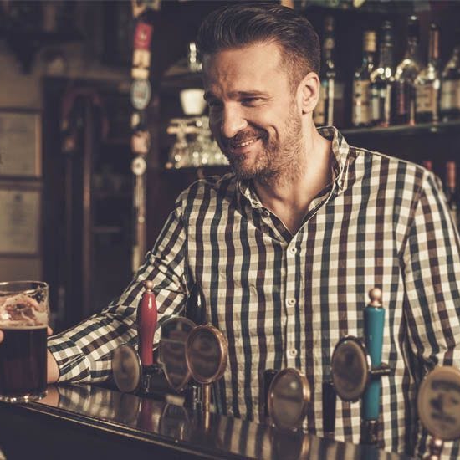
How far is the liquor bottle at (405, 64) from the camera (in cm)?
312.3
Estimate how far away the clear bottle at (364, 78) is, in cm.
318.9
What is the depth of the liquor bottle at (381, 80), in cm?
315.4
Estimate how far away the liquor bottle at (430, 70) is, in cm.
306.4
